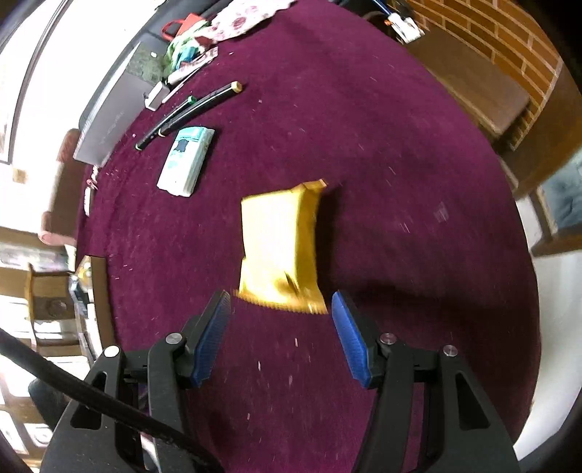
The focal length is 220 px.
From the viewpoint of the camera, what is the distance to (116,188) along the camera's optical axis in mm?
352

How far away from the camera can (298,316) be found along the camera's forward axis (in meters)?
0.15

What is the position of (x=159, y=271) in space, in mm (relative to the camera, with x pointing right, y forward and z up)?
(-143, 234, -38)

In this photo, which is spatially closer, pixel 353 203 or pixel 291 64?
pixel 353 203

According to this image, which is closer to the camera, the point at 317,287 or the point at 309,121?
the point at 317,287

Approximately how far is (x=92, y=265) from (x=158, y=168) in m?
0.23

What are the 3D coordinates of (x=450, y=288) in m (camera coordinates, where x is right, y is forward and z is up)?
(0.101, 0.103, -0.029)

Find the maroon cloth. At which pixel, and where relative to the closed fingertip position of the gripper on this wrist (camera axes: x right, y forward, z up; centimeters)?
[382,181], offset (6.5, 0.2, 7.4)

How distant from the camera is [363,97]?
14.0cm

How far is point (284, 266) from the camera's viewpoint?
0.431 ft

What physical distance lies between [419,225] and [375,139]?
0.07 meters

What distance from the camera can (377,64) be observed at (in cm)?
13.4

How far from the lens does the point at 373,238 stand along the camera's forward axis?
132mm

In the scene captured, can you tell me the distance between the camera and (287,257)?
0.13 m

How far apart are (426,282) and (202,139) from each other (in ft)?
0.76

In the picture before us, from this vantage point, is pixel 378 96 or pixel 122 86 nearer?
pixel 378 96

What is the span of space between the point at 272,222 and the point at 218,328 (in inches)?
2.81

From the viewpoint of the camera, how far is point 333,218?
0.480 feet
